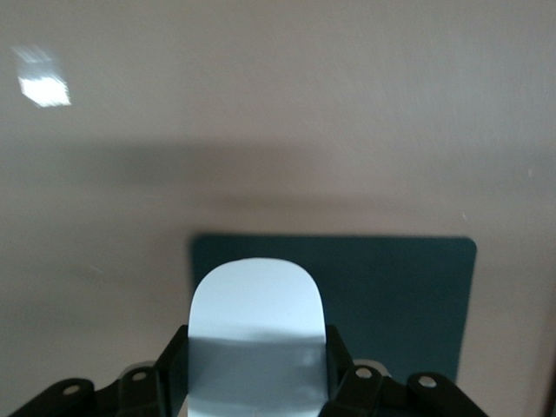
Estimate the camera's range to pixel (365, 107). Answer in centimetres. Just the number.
21.7
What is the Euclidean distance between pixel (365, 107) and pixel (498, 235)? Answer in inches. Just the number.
5.2
